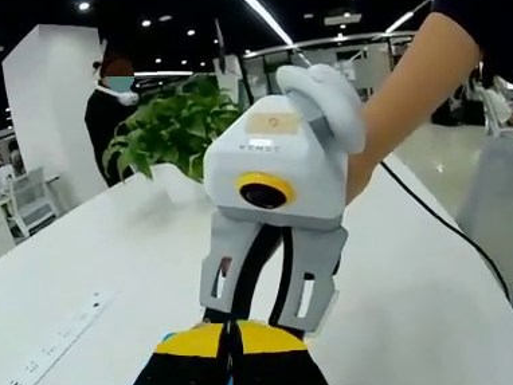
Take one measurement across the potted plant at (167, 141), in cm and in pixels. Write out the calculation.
Actual size ≈ 31.0 cm
Edges: (150, 177), (199, 76)
Size in pixels = sqrt((199 - 150)^2 + (177 - 76)^2) = 112 px
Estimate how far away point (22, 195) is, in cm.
215.3
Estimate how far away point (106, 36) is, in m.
3.585
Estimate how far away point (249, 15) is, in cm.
428.8
